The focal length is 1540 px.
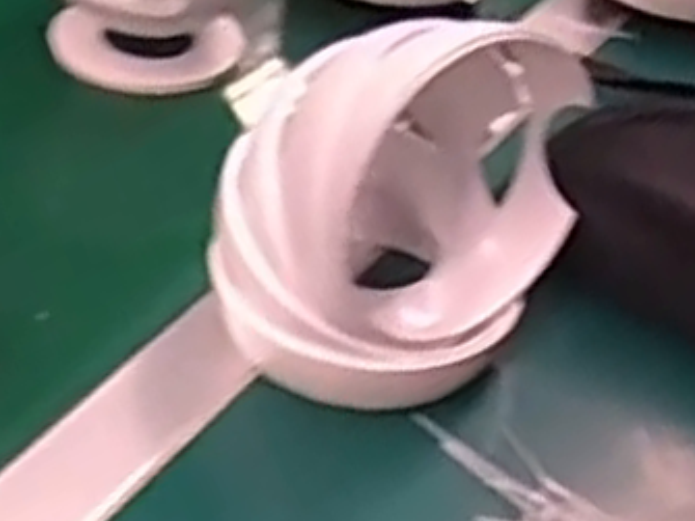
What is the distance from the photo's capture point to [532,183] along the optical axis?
0.59 metres

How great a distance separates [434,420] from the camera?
570 mm

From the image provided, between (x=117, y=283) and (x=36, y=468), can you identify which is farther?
(x=117, y=283)

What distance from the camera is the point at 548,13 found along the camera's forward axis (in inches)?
33.62

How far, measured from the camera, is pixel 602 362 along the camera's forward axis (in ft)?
2.09

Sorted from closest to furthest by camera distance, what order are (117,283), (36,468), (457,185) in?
(36,468)
(457,185)
(117,283)

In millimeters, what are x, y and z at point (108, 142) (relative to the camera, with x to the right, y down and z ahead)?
(-119, -59, 767)

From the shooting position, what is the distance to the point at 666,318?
0.63 meters

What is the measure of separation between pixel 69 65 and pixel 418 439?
29.5 cm

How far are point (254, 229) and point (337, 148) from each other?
0.156 feet

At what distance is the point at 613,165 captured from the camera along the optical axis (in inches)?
24.66

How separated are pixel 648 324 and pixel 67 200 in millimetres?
298

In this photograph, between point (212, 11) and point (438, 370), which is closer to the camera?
point (438, 370)

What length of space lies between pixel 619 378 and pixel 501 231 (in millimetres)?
91

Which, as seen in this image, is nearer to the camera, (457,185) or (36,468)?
(36,468)

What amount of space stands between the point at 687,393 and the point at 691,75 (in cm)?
24.4

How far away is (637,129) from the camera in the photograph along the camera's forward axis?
0.63 metres

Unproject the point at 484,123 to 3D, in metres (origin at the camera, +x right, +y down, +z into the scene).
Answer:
(0.053, -0.053, 0.599)

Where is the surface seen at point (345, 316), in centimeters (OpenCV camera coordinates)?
(-0.1, 1.9, 53.3)

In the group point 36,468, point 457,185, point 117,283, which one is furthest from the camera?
point 117,283

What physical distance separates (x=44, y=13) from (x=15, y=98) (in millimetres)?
46

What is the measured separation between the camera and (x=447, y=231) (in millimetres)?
623

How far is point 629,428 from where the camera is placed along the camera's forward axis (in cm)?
63.0
